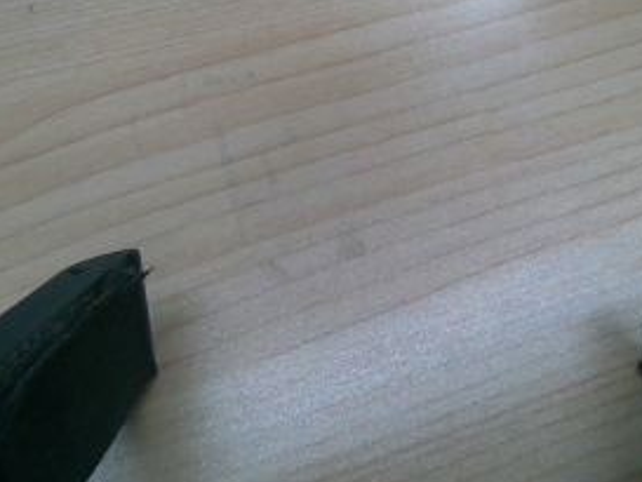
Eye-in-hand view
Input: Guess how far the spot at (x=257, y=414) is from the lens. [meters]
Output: 0.094 meters
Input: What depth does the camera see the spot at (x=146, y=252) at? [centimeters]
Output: 11.0 centimeters
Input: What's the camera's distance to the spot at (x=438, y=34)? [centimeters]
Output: 13.2 centimeters
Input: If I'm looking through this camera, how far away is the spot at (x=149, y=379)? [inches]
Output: 3.8 inches
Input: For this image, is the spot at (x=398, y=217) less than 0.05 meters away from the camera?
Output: nope
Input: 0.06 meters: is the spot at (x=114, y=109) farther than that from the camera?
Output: yep
